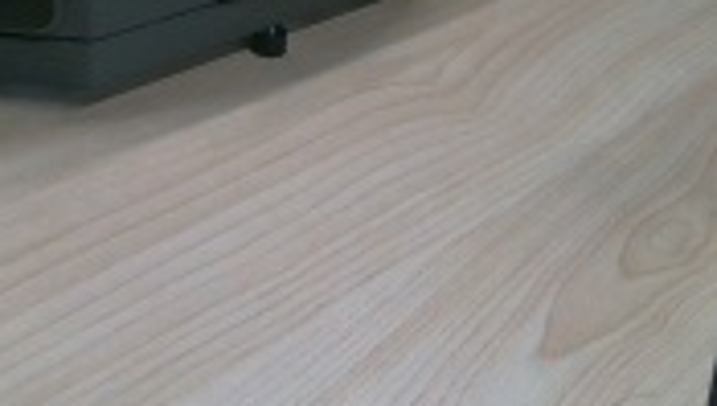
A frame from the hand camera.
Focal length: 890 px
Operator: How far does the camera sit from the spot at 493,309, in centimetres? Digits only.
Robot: 29.2
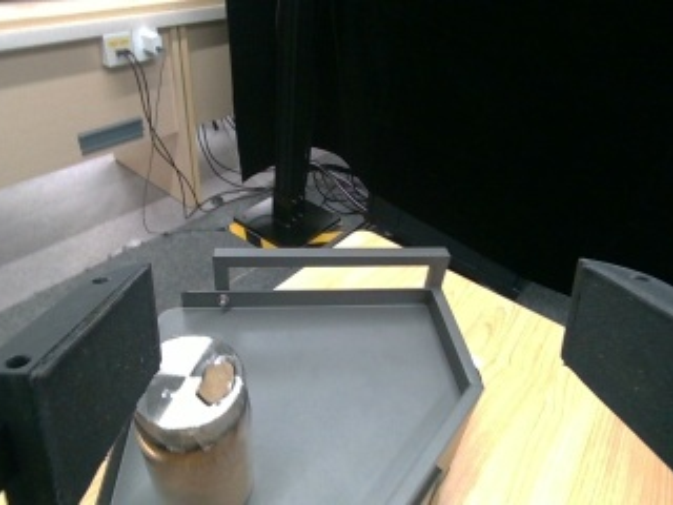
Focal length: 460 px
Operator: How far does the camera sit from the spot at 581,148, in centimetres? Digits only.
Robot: 76.5
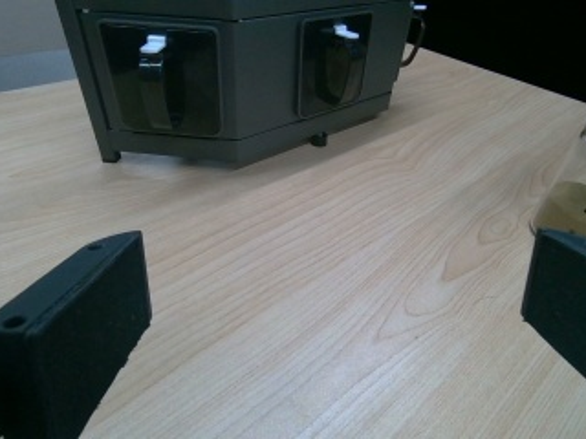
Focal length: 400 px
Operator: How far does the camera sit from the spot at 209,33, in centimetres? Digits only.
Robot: 27.2
